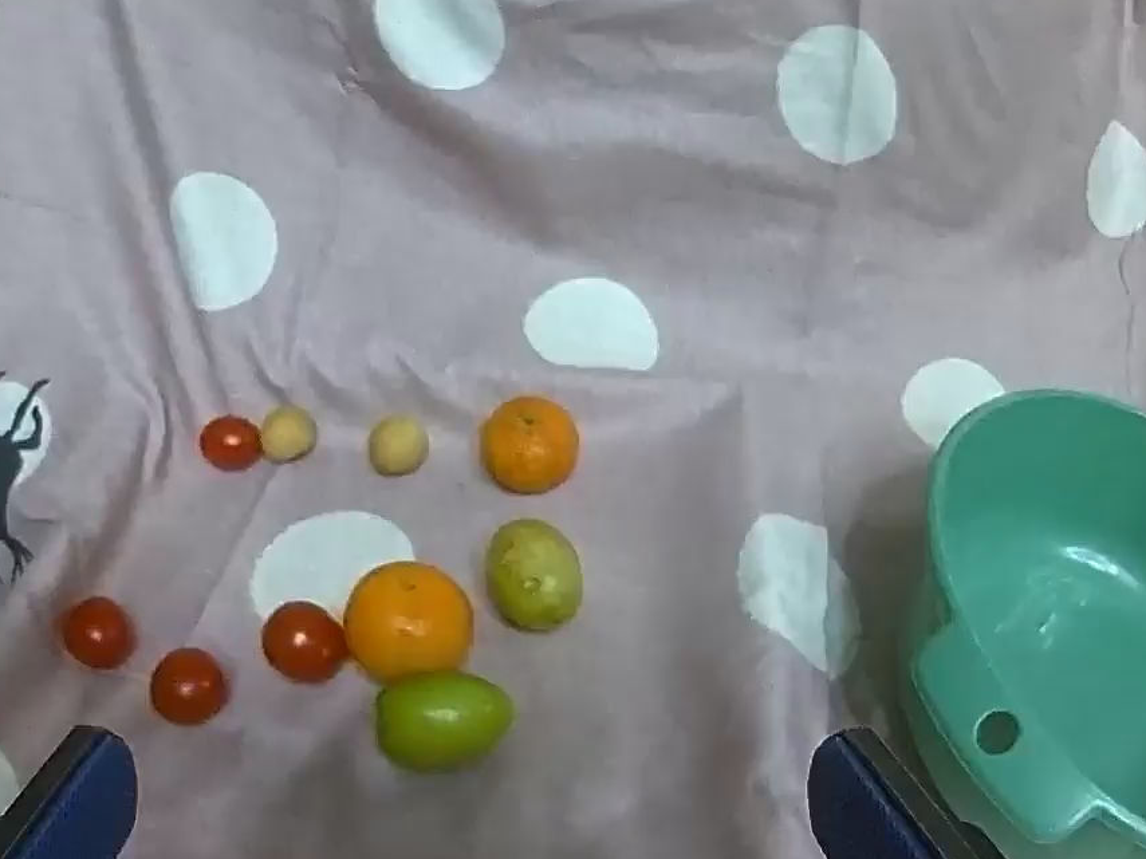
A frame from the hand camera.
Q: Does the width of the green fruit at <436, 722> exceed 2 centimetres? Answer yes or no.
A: yes
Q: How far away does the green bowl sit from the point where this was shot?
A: 24.5 centimetres
